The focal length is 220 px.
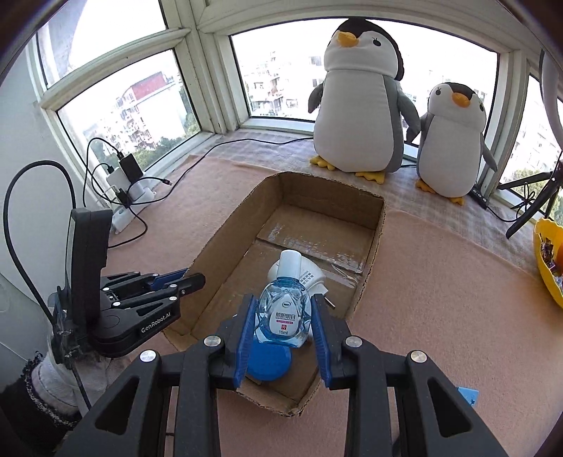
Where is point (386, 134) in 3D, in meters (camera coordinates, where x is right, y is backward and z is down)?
(0.173, -0.298, -0.183)

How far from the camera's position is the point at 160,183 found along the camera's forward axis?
0.48m

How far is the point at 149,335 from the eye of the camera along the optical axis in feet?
0.41

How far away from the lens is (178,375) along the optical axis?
6.3 centimetres

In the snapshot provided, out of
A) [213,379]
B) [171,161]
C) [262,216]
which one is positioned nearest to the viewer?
[213,379]

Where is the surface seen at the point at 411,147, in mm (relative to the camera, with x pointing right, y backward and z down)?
(289, -389, -217)

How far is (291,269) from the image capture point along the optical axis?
5.00 inches

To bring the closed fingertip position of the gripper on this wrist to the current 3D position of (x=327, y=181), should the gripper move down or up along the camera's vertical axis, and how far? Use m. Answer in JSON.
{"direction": "up", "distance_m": 0.121}

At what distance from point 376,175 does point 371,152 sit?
4.9cm

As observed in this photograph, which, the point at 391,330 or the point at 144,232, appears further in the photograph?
the point at 144,232

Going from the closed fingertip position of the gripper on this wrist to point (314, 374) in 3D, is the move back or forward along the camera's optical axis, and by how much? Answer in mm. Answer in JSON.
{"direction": "forward", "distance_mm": 60}

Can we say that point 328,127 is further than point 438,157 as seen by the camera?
Yes

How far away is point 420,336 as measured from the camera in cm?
19.5

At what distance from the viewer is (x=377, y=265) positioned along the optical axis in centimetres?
26.1

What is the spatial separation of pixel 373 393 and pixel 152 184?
57.7 cm

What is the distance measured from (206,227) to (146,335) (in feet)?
0.81

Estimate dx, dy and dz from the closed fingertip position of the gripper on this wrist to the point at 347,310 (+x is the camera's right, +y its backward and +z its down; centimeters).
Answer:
(7.2, -9.8, 3.7)

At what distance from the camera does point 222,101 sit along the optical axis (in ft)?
1.68

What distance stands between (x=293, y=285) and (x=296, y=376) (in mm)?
133

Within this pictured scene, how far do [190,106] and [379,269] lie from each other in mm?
647

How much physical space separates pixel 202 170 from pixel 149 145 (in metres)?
0.20

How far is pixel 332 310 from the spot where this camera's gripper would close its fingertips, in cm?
12.2

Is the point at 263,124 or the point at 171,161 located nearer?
the point at 171,161

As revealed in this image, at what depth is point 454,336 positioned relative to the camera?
0.600 ft

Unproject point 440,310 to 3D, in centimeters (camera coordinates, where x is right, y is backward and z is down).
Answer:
(19.3, -20.7, 8.1)

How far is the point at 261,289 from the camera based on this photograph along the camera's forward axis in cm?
26.1

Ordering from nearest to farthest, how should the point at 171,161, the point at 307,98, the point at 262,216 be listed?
1. the point at 262,216
2. the point at 307,98
3. the point at 171,161
